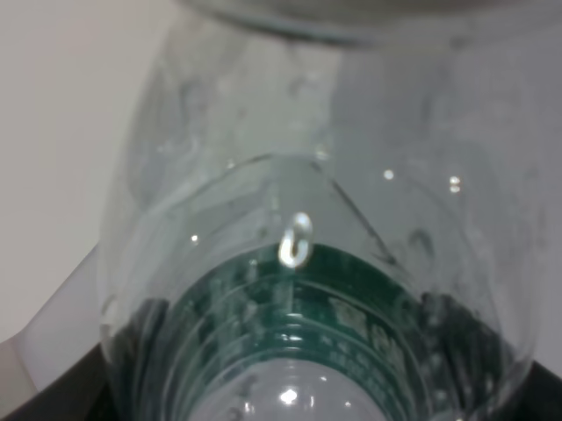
**Question:** Identify the one closer to the camera: the point at 107,86 or the point at 50,309.
**Answer:** the point at 107,86

**Question:** I want to know how far the point at 100,381 is from the camera. Use m.
**Answer:** 0.084 m

**Question:** 0.56 m — is the point at 18,185 closer than that to the camera?
**Answer:** yes

**Question:** What's the distance to the point at 159,15 from the camera position? Use m.
**Answer:** 0.226 m

